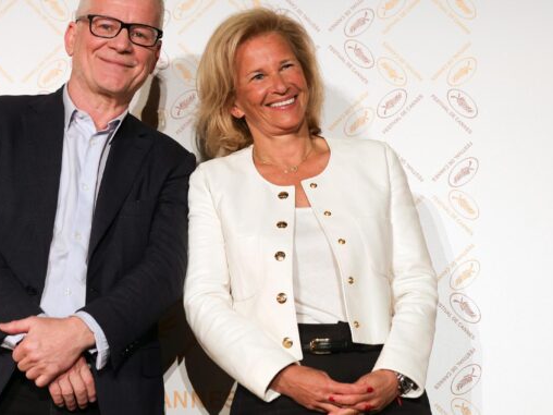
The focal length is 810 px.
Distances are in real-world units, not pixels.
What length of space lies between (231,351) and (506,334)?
1.24m

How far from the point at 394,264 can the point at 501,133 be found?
920 millimetres

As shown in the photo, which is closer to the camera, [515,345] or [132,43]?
[132,43]

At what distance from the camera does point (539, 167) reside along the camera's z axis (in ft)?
9.90

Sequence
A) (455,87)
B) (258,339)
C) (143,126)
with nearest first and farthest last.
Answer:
(258,339) → (143,126) → (455,87)

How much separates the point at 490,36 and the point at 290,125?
1.01 m

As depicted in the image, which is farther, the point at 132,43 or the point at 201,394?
the point at 201,394

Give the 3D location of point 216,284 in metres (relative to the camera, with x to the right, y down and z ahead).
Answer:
(-0.17, 0.22, 2.31)

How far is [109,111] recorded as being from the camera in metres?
2.50

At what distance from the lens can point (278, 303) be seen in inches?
87.3

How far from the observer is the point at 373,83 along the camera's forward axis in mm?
3043

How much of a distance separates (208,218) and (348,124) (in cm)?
86

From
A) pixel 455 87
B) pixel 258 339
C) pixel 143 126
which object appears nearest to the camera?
pixel 258 339

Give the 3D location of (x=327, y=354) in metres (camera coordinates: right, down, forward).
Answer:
(0.14, 0.40, 2.18)

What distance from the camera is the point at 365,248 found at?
2.32 m

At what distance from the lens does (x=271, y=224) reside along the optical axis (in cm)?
233

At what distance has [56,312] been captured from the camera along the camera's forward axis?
2.18 meters

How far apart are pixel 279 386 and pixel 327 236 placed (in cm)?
46

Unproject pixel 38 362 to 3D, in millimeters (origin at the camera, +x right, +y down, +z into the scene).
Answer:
(-596, 387, 2006)

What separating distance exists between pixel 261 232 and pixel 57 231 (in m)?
0.58

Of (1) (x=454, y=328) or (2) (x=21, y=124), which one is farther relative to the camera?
(1) (x=454, y=328)

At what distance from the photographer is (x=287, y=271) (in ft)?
7.36

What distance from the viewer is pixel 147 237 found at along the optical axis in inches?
93.4
